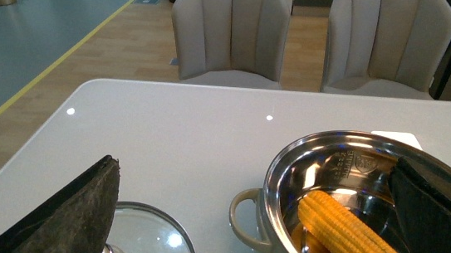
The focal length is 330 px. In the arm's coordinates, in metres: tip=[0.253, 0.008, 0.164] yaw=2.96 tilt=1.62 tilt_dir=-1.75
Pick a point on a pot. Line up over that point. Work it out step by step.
Pot: at (267, 241)
Where the gripper would land: below the image
Error right in the image ≈ 0.041 m
Error up in the image ≈ 0.146 m
Image right, in the arm's axes = (cos(yaw), sin(yaw)) = (cos(2.96), sin(2.96)) = (-0.984, 0.181)
Image up, in the arm's axes = (-sin(yaw), cos(yaw)) = (-0.181, -0.984)
Move = error right × image right + error up × image up = 0.041 × (-0.984, 0.181) + 0.146 × (-0.181, -0.984) = (-0.067, -0.136) m
New position = tip + move = (0.253, 0.008) + (-0.067, -0.136) = (0.186, -0.128) m
Distance to move = √((-0.067)² + (-0.136)²) = 0.152 m
Lined up before the move (within 0.02 m)? 0.152 ≥ 0.02, so no
